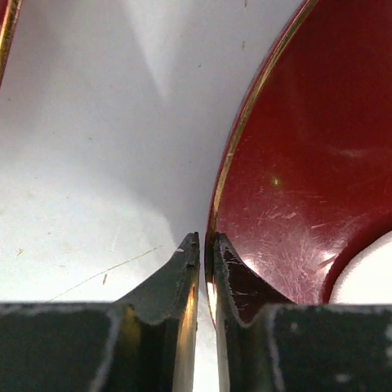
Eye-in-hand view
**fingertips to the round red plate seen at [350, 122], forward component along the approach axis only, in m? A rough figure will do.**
0.04 m

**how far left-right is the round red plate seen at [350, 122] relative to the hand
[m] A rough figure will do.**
0.06 m to the right

